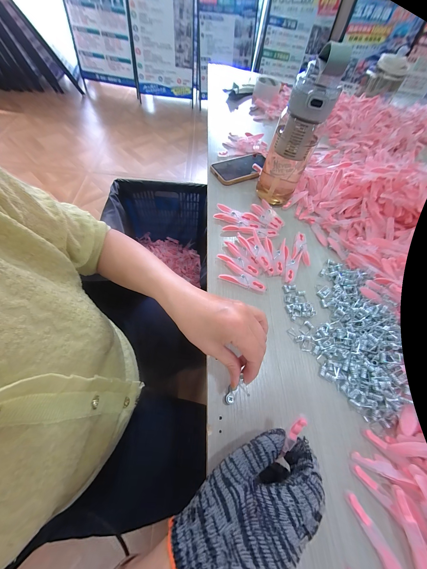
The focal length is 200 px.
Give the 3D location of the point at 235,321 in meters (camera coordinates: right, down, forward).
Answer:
(0.022, 0.036, 0.194)

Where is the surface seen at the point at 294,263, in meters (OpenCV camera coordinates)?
(0.146, -0.038, 0.354)

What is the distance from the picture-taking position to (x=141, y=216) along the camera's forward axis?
1110 millimetres

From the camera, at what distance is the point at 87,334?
227mm

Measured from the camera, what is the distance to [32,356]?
0.542 feet

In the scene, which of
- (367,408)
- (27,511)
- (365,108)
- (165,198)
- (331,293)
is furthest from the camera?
(165,198)

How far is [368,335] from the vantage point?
0.956ft

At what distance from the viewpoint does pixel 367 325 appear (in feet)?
0.98

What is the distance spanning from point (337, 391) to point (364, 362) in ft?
0.19

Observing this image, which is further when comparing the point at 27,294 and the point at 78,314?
the point at 78,314

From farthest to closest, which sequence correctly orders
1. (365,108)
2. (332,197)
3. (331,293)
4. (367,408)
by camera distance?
(365,108) → (332,197) → (331,293) → (367,408)

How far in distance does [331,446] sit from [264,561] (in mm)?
143

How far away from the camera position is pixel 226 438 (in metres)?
0.23

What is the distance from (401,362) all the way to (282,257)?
0.22 m

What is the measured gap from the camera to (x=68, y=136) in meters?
1.71

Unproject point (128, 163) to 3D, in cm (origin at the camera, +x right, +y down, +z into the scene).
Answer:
(-69.7, -98.8, 161.1)

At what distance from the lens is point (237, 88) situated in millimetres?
680

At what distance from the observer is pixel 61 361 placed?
0.19m

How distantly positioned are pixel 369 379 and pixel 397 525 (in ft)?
0.46

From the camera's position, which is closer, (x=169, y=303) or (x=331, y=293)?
(x=169, y=303)

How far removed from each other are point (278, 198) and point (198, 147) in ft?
5.47

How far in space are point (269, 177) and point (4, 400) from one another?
0.51 meters
